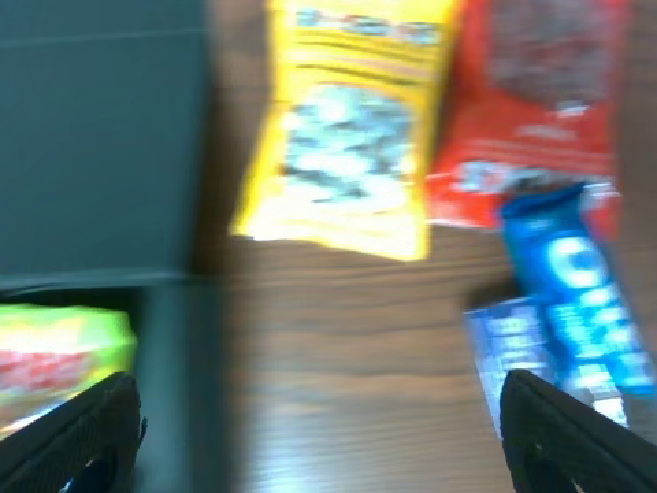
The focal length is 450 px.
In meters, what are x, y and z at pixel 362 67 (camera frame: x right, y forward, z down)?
(0.020, 0.265, -0.107)

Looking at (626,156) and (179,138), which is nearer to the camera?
(179,138)

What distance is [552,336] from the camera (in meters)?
0.258

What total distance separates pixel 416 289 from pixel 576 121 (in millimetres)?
138

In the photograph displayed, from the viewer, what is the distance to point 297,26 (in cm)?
27.1

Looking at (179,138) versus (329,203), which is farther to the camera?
(329,203)

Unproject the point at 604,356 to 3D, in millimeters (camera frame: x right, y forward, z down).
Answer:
(151, 247, 60)

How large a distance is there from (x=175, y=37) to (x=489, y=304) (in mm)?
269

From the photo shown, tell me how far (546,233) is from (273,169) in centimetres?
16.3

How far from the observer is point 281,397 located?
0.916 feet

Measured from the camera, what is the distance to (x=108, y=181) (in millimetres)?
229

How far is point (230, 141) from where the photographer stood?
290 mm

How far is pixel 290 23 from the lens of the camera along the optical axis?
0.272m

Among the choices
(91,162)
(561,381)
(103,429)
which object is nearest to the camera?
(103,429)

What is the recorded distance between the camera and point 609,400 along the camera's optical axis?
9.99 inches

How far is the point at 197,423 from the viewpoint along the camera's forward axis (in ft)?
0.867

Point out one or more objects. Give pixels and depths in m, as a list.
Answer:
- box (45,137): 0.247 m
- blue packets (578,301): 0.250 m
- red packet (537,96): 0.268 m

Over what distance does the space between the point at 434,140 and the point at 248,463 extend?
23.3cm
